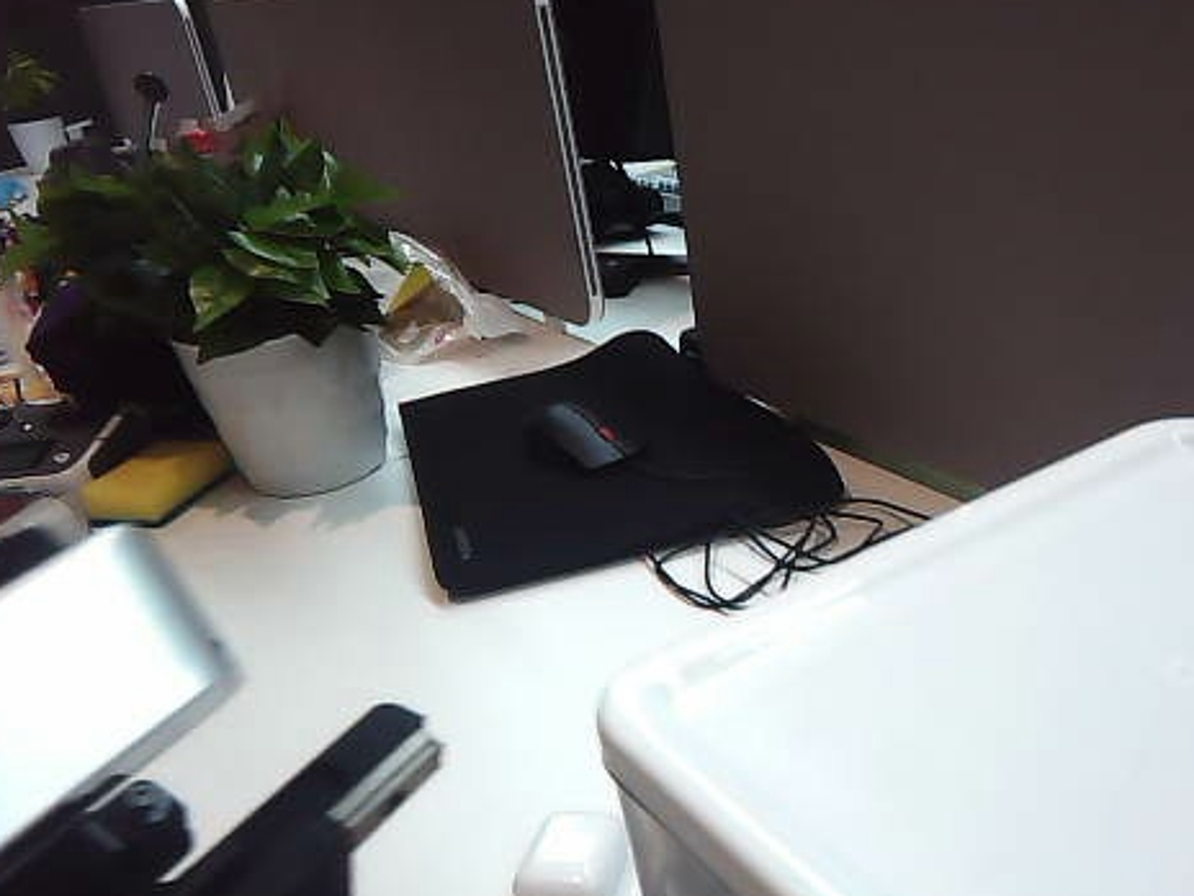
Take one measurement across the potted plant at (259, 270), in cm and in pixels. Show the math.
Real size ≈ 19.2 cm
Edges: (181, 357), (352, 168)
Size in the image = sqrt((352 - 181)^2 + (357 - 168)^2) = 255 px
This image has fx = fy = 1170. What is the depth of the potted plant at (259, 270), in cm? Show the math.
Distance = focal length * real size / size in the image = 1170 * 19.2 / 255 = 88.1 cm
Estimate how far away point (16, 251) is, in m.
0.85
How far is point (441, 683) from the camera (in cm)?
68.3
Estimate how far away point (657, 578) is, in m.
0.76
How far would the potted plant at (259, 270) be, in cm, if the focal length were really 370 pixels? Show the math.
Distance = focal length * real size / size in the image = 370 * 19.2 / 255 = 27.9 cm
